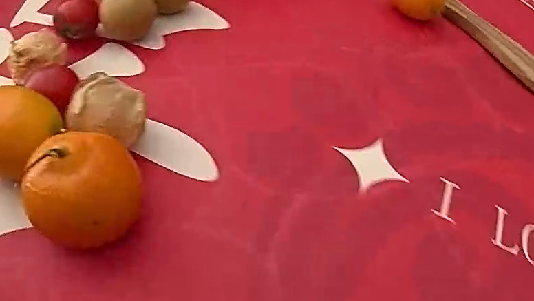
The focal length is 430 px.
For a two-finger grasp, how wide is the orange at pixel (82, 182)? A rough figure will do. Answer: 34 millimetres
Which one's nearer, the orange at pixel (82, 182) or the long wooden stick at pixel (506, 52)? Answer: The orange
